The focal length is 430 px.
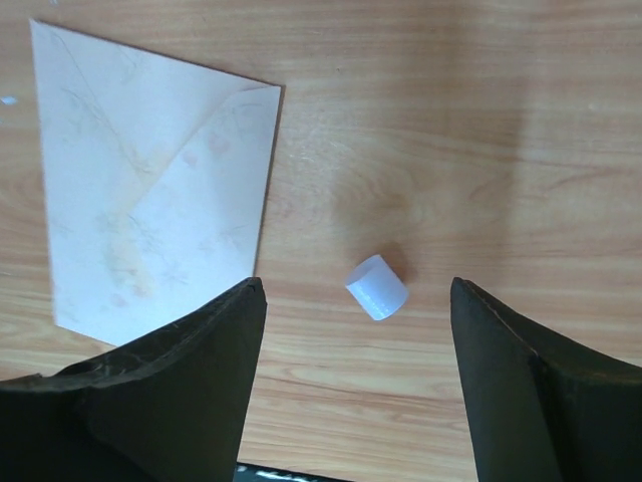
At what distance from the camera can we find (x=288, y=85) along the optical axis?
0.171m

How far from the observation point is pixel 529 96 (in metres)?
0.149

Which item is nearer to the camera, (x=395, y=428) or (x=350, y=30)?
(x=350, y=30)

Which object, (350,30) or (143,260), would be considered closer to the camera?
(350,30)

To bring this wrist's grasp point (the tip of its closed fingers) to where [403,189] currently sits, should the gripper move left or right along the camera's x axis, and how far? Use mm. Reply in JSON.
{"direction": "right", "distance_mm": 27}

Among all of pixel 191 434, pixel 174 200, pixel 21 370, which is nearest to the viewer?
pixel 191 434

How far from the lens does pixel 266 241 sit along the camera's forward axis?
20.1 cm

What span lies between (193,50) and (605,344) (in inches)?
8.37

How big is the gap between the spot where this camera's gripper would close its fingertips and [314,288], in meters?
0.056

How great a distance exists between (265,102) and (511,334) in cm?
12.9

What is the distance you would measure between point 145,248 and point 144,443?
0.531 feet

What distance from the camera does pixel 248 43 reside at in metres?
0.169

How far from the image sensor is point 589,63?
139 mm

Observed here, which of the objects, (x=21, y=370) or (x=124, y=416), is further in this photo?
(x=21, y=370)

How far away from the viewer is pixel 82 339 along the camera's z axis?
260mm

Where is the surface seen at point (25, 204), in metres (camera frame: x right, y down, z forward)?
(-0.151, -0.019, 0.232)

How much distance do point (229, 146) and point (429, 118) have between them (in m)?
0.083

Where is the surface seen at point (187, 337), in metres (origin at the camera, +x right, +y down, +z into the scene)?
(-0.028, 0.021, 0.094)

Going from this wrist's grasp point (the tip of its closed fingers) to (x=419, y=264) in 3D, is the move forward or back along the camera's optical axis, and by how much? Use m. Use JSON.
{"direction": "forward", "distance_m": 0.036}

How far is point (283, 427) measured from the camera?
24.6 centimetres

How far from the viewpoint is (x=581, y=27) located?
0.136m

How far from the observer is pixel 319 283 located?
20.3 cm

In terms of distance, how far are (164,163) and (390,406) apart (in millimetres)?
161

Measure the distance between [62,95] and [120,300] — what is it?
10.4cm

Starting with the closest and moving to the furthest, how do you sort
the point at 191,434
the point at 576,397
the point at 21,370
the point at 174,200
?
the point at 576,397 → the point at 191,434 → the point at 174,200 → the point at 21,370

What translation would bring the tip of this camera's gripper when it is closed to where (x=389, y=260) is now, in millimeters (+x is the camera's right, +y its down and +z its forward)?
(24, -9, 39)

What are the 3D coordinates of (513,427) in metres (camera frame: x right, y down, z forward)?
(0.039, 0.038, 0.084)
